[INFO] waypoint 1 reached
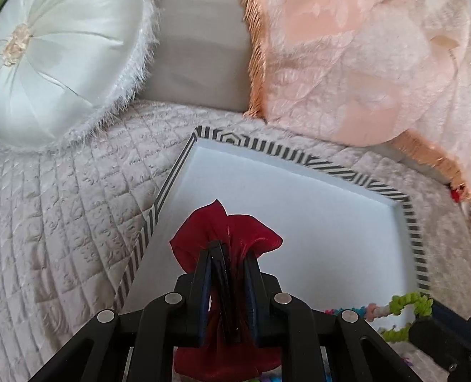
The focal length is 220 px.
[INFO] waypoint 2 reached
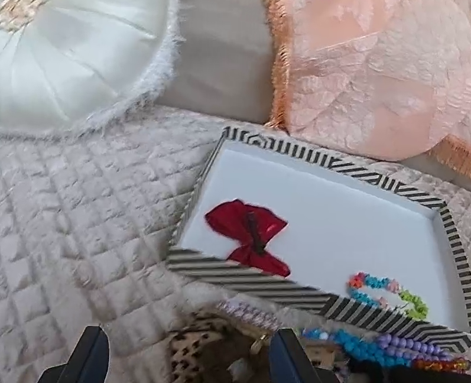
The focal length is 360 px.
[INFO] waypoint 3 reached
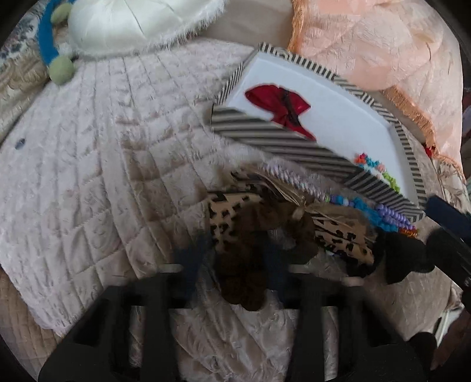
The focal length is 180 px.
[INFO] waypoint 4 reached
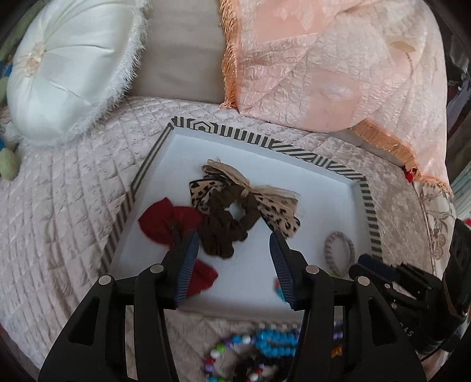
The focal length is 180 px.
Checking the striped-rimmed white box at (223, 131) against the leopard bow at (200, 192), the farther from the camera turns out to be the striped-rimmed white box.
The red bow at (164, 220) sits 17.7 centimetres from the camera.
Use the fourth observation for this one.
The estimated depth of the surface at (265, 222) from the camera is 21.6 centimetres.
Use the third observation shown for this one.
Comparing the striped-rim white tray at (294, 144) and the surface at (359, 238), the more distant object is the striped-rim white tray at (294, 144).
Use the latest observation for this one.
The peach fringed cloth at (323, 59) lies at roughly 23.5 centimetres from the camera.
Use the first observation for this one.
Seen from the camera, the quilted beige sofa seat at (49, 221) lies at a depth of 18.8 centimetres.
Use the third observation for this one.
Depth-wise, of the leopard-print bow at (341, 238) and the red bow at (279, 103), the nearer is the leopard-print bow.
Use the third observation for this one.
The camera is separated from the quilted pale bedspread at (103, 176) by 13.0 centimetres.
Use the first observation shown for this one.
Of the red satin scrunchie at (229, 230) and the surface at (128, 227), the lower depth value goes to the red satin scrunchie at (229, 230).
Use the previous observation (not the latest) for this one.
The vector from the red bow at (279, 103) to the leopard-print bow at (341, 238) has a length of 15.5 centimetres.
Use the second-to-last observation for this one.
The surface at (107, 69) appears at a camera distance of 20.4 centimetres.
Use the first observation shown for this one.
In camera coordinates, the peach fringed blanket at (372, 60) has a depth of 26.8 centimetres.
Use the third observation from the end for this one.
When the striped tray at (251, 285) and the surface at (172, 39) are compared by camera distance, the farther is the surface at (172, 39).
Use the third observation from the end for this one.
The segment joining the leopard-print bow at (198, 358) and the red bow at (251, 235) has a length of 13.9 centimetres.
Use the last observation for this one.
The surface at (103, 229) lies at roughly 17.4 centimetres from the camera.
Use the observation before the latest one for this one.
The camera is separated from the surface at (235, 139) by 17.2 centimetres.
